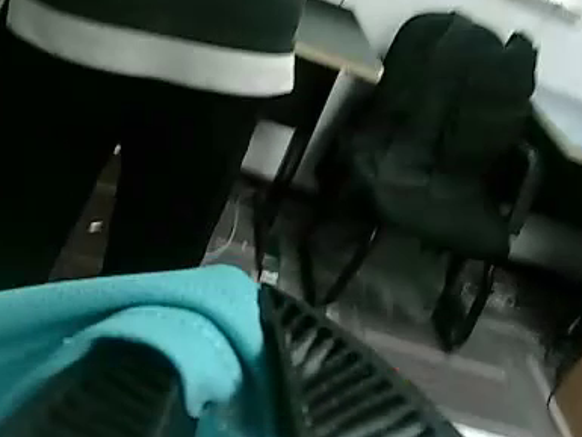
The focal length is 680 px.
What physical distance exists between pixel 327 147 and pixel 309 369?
2.29 meters

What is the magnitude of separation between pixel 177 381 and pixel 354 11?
2.24m

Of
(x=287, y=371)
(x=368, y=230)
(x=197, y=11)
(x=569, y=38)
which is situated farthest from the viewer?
(x=569, y=38)

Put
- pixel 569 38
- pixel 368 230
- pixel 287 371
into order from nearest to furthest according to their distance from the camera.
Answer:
pixel 287 371, pixel 368 230, pixel 569 38

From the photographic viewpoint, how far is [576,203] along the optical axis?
2453 mm

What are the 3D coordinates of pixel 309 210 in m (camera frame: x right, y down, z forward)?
(0.067, -0.028, 2.515)

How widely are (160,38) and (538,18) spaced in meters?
1.84

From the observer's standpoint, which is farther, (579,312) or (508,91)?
(579,312)

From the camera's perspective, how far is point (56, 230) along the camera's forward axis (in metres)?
1.02

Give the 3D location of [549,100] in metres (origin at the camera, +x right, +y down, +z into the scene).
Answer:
(0.846, -0.387, 2.239)

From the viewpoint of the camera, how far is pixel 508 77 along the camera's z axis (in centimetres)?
205.0

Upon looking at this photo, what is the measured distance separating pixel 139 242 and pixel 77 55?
1.077ft

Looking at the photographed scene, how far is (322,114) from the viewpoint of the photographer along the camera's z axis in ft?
7.59

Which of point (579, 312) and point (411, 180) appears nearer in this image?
point (411, 180)

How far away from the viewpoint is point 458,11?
215.3 cm

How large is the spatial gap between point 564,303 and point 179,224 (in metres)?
2.04

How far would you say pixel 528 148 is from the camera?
2.07 meters

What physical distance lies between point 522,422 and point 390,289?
0.56 meters

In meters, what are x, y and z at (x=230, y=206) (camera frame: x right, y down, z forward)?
(-0.212, -0.042, 2.378)

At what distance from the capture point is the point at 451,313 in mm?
2213

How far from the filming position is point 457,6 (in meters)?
2.25

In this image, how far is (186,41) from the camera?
2.590ft
